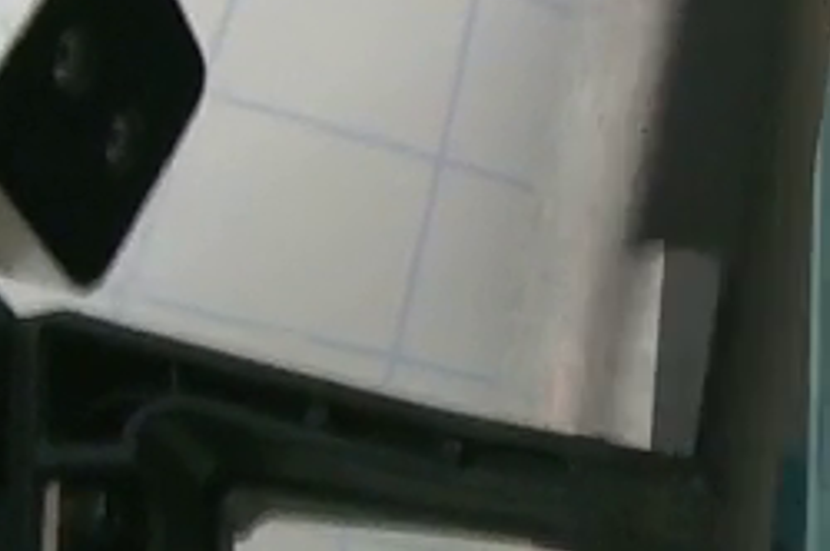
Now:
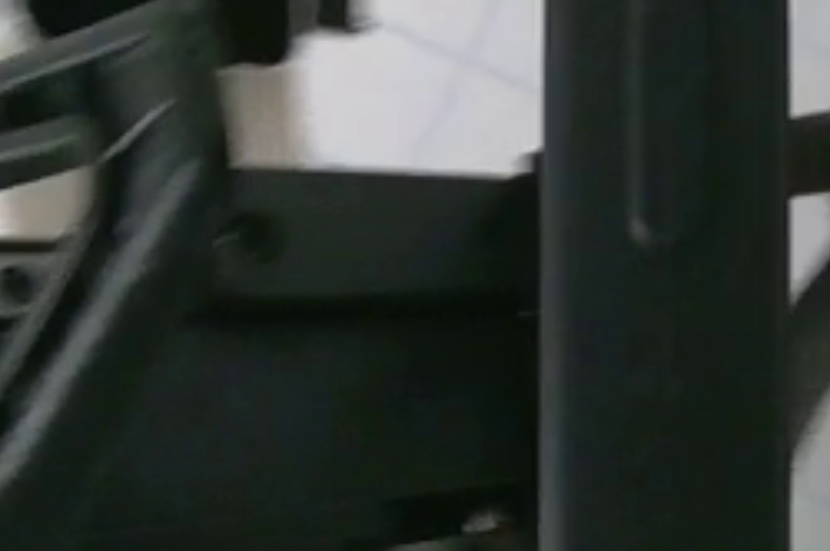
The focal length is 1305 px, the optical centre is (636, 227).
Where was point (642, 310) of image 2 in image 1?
moved
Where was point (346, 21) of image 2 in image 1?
moved
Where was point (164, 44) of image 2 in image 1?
moved
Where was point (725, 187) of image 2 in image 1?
moved
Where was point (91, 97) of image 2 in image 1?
on the gripper
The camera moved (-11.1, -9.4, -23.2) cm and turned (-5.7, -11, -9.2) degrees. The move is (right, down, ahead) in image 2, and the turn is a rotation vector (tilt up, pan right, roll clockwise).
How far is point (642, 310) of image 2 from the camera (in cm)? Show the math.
Same point in image 1: it moved, so can't triangulate
Depth by eye ≈ 5.4 cm
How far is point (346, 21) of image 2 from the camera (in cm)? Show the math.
Same point in image 1: it moved, so can't triangulate
Depth by eye ≈ 20.3 cm
